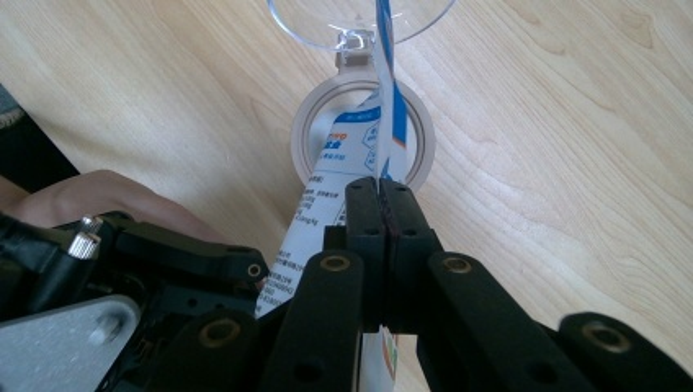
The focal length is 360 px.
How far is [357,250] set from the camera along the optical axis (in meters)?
0.082

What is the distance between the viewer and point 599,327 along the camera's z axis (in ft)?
0.192

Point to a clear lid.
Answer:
[303,20]

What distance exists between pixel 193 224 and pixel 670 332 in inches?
14.97

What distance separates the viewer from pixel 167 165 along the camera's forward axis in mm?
279

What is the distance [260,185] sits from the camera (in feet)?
0.924

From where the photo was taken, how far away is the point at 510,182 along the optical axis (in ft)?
0.954

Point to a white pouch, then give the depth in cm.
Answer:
(327, 203), 14.7 cm

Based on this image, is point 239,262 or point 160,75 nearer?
point 239,262

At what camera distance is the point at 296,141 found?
0.191 m

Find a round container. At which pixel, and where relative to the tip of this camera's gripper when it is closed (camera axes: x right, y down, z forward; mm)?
(306, 129), offset (-30, -42, 79)

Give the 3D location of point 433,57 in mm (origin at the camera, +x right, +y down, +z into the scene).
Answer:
(72, -113, 289)

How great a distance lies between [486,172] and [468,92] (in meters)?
0.067

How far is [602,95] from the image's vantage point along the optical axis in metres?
0.295

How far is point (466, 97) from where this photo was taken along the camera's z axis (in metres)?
0.290

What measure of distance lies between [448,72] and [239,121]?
0.174 m

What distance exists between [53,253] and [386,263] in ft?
0.324

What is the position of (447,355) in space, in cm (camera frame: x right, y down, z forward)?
(1.9, 3.0, 6.7)

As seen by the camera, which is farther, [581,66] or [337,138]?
[581,66]

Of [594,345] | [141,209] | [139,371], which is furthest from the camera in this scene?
[141,209]
